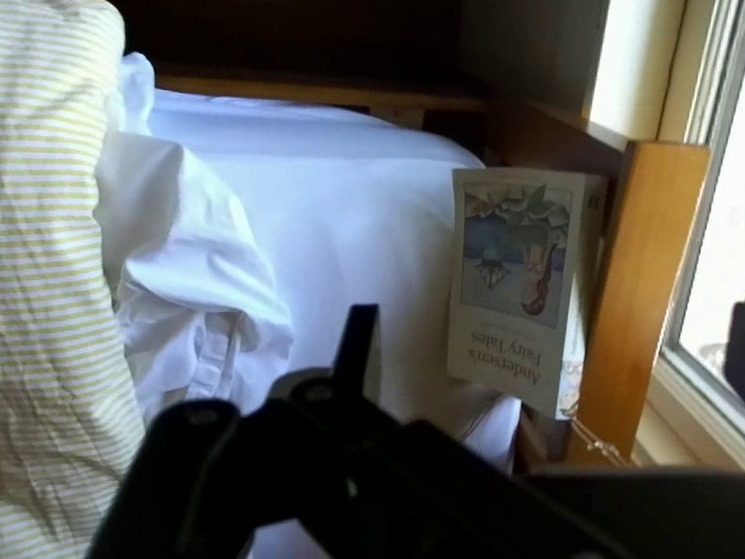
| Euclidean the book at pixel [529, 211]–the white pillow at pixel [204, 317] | 11 inches. |
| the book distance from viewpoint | 21 inches. |
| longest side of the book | 8 inches. |
